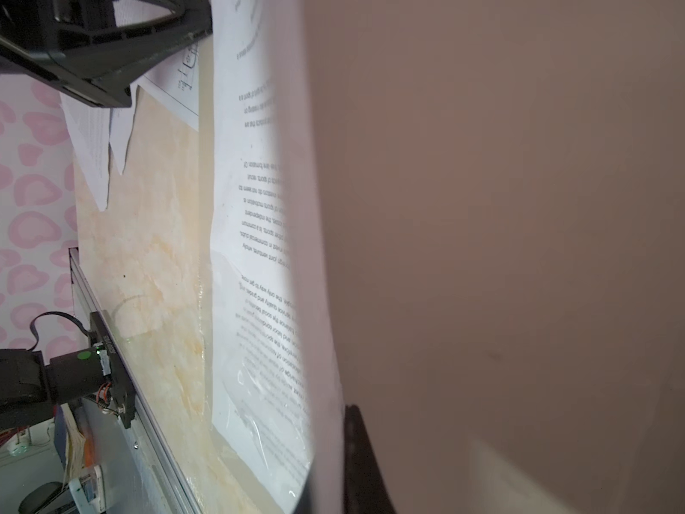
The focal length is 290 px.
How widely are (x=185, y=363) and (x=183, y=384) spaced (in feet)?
0.079

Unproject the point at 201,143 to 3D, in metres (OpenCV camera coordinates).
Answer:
(-0.094, -0.071, 0.192)

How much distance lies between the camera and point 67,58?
0.483 ft

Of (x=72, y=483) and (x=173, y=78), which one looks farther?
(x=72, y=483)

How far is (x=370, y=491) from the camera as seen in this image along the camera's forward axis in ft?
0.199

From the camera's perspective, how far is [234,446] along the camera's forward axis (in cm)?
20.9

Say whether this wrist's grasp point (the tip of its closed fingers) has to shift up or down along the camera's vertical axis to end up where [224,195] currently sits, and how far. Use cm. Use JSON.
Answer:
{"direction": "up", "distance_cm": 8.7}

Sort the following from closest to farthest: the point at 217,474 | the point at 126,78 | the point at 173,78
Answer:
the point at 126,78 < the point at 173,78 < the point at 217,474

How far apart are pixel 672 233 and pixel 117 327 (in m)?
0.535

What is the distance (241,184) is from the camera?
165 mm

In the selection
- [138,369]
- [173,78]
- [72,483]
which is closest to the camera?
[173,78]

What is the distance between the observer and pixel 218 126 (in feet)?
0.578

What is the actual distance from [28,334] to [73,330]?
7.3 centimetres

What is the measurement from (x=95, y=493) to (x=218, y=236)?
81.1 centimetres

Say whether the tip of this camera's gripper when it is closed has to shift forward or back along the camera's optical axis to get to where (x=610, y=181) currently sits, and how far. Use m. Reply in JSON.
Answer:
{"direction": "back", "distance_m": 0.025}

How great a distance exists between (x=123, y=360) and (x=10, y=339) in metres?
0.434

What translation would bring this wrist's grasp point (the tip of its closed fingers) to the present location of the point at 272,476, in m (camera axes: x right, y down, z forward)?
(-0.042, 0.076, 0.083)

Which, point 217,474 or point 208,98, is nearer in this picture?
point 208,98

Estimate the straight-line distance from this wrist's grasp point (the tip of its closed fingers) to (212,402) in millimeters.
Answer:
178

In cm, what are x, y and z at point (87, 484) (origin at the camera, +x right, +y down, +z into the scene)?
(-54.7, 45.7, 61.4)

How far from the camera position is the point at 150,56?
166 mm

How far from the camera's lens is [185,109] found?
20.2 centimetres

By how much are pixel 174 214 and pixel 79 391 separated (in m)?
0.345

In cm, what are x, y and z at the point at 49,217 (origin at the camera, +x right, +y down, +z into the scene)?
(-58.4, -7.4, 57.4)

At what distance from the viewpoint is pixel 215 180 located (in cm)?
18.5

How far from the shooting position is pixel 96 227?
17.18 inches
